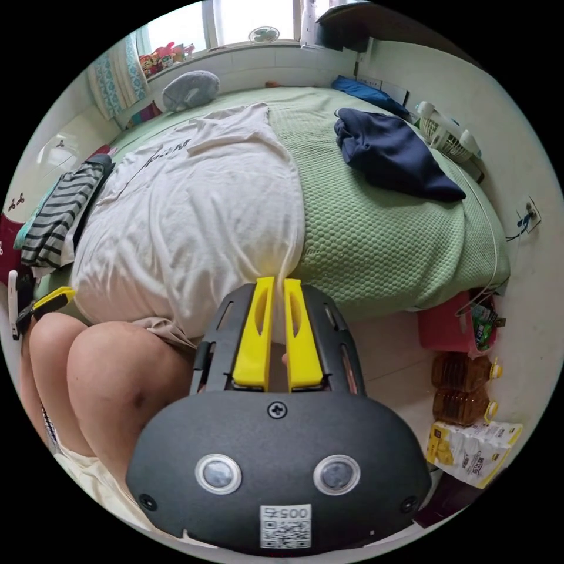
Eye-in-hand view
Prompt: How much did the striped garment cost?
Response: Can't tell from the photo.

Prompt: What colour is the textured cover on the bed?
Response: The bed cover is light green.

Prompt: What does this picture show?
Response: A gripper with yellow fingers is held in front of a bed with clothes laid out on it, while a person's bare knees show at the left and bottles and a bag sit on the floor at the right.

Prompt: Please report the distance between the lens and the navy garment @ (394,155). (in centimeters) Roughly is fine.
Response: 20 centimeters

